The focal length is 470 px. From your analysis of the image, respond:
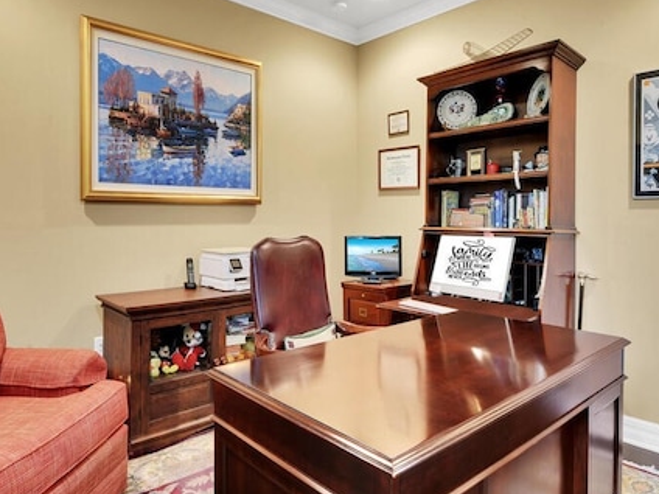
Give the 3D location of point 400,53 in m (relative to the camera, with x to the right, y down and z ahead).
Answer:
(0.57, -1.59, 3.79)

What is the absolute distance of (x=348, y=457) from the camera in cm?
99

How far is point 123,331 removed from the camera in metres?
2.48

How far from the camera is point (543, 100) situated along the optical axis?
2.83 meters

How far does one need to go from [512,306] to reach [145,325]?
1956mm

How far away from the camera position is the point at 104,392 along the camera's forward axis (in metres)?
1.92

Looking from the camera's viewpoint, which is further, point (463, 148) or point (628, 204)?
point (463, 148)

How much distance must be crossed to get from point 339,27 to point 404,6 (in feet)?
1.91

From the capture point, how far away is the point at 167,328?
2642 millimetres

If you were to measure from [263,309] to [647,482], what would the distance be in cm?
200

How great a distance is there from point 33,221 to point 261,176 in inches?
61.8

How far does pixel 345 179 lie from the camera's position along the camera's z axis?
4.10 metres

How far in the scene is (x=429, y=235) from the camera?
10.9ft

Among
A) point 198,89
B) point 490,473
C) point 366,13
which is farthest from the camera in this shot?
point 366,13

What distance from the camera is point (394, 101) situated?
3865 mm

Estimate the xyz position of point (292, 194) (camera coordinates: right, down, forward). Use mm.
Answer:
(-300, -425, 3717)

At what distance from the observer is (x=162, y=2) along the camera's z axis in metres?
2.86

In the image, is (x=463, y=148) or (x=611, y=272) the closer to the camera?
(x=611, y=272)

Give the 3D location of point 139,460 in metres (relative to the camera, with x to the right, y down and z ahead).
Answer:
(-0.98, 1.09, 2.42)

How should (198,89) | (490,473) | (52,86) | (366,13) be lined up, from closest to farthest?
(490,473), (52,86), (198,89), (366,13)

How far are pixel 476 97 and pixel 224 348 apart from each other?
2.34 m

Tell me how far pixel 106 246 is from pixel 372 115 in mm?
2431

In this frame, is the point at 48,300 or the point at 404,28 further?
the point at 404,28
